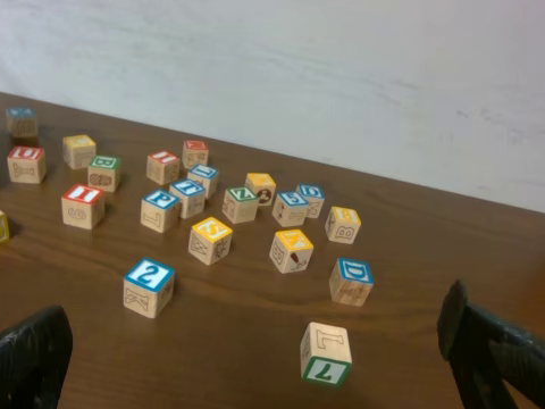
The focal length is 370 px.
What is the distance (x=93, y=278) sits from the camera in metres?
0.307

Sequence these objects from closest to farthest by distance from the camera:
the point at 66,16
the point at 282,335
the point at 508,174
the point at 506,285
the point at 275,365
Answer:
1. the point at 275,365
2. the point at 282,335
3. the point at 506,285
4. the point at 66,16
5. the point at 508,174

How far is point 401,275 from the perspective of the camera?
1.373ft

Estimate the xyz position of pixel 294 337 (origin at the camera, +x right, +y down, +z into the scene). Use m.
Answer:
(0.018, 0.111, 0.309)

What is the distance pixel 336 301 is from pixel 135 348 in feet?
0.613

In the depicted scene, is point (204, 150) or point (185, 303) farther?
point (204, 150)

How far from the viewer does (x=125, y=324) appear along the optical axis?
0.911 ft

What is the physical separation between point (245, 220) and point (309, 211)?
0.270 ft

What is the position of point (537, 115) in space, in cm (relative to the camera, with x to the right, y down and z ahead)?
(40.7, -13.7, 58.7)

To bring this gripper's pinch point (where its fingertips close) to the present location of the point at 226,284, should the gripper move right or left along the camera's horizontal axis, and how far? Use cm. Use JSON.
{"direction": "left", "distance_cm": 3.7}

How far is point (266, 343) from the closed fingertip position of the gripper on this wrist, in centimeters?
21.6

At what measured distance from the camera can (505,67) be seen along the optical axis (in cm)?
55.2

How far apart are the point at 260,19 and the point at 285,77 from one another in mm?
88

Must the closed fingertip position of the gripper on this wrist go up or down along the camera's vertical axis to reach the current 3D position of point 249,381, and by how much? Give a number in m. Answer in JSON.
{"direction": "down", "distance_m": 0.093}

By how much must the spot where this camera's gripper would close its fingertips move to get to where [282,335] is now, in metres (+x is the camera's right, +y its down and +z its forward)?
(0.013, 0.075, 0.213)

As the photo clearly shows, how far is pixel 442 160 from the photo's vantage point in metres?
0.622

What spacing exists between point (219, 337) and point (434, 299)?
0.781 feet

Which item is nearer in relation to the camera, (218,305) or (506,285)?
(218,305)

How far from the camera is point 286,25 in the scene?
0.522 m

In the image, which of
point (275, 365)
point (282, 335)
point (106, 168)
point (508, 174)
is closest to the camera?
point (275, 365)

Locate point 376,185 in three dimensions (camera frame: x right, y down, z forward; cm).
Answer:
(16.6, -3.0, 60.3)

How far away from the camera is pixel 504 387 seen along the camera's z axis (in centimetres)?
8.5

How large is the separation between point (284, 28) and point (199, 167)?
0.802 feet

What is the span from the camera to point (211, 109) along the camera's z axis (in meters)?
0.581

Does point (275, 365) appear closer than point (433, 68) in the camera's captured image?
Yes

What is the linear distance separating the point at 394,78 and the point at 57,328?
0.569 m

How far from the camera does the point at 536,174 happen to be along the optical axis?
638 millimetres
